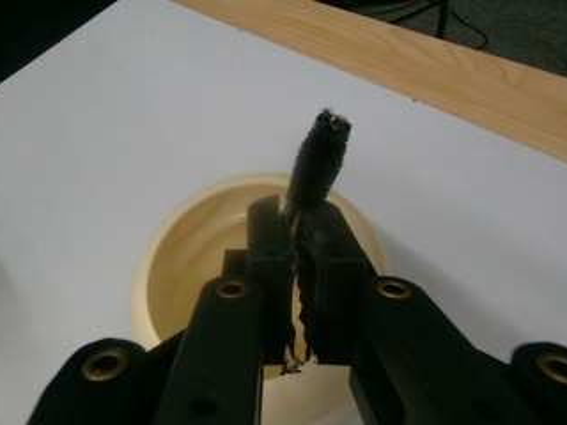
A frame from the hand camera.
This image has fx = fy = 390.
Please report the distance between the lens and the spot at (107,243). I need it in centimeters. ~27.7 centimeters
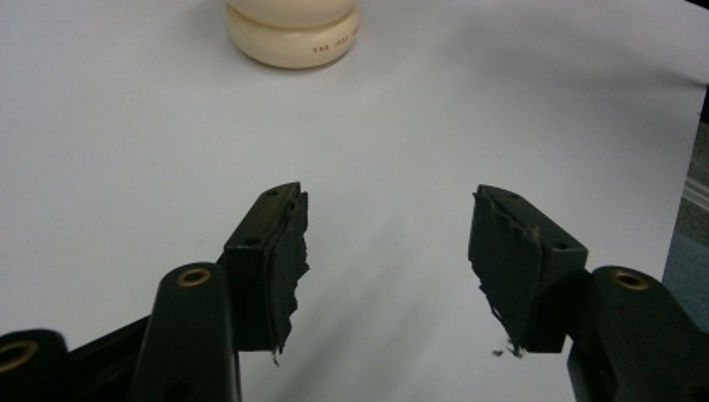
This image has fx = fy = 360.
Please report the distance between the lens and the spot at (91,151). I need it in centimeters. ~21.9 centimeters
